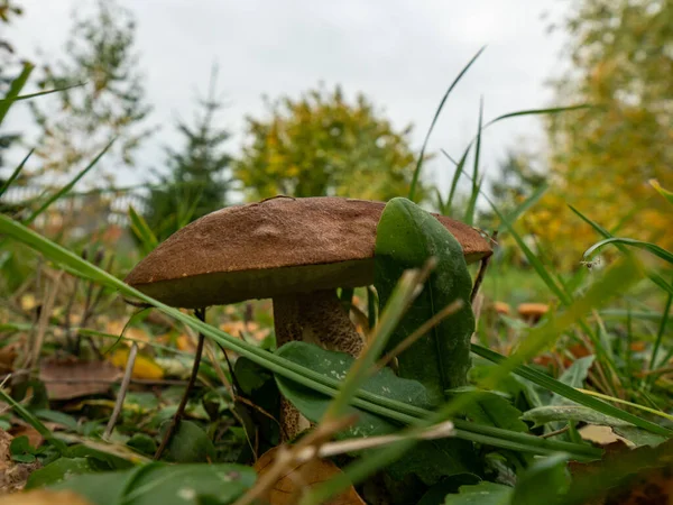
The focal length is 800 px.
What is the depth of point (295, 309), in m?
0.285
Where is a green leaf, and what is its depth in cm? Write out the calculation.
Pixel: (438, 293)
Edges: (404, 199), (442, 398)
Size in pixels = √((442 − 404)² + (398 − 199)²) = 203 px
True size ≈ 5.9 cm
Depth = focal length × true size / size in pixels = 800 × 5.9 / 203 = 23.3 cm
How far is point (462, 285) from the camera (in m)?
0.230
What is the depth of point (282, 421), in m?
0.274
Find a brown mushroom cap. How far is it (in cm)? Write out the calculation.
Pixel: (274, 250)
Edges: (129, 274), (476, 230)
Size in pixels = √((476 − 129)² + (274 − 230)²) = 350 px
True size ≈ 10.4 cm
Depth = focal length × true size / size in pixels = 800 × 10.4 / 350 = 23.8 cm
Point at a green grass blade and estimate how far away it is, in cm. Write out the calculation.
Pixel: (571, 391)
Edges: (472, 348), (672, 435)
Size in pixels = √((672 − 472)² + (435 − 348)²) = 218 px
True size ≈ 6.2 cm
Depth = focal length × true size / size in pixels = 800 × 6.2 / 218 = 22.8 cm
